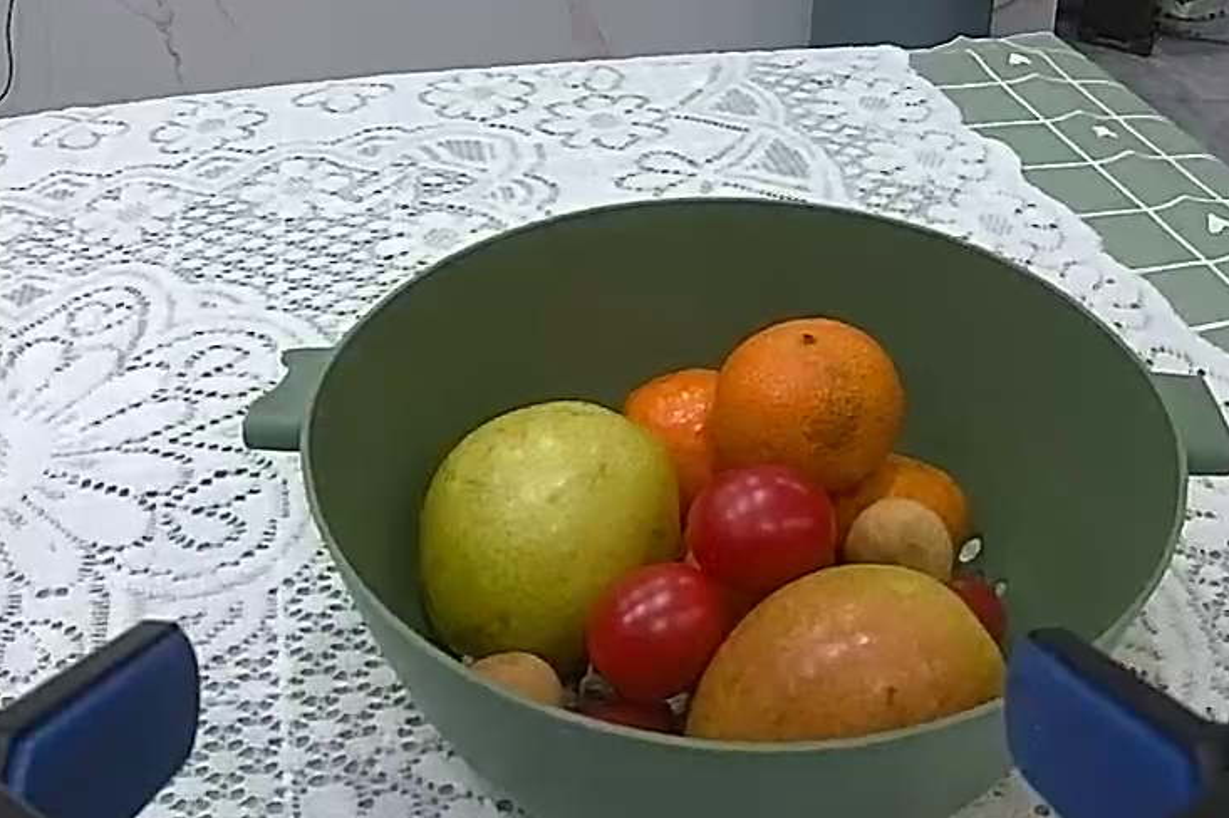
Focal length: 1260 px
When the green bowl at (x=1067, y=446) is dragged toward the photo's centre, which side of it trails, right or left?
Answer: right
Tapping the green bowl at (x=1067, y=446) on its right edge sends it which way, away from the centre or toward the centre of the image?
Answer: toward the centre
